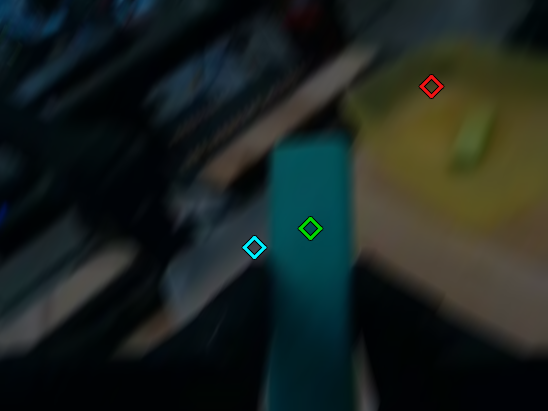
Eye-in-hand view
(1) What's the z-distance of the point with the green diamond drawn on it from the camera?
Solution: Approx. 99mm
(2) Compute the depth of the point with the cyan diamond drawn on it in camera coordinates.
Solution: Approx. 344mm
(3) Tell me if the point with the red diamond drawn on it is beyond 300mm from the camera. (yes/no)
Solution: Yes
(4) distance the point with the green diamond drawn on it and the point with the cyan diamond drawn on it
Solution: Approx. 248mm
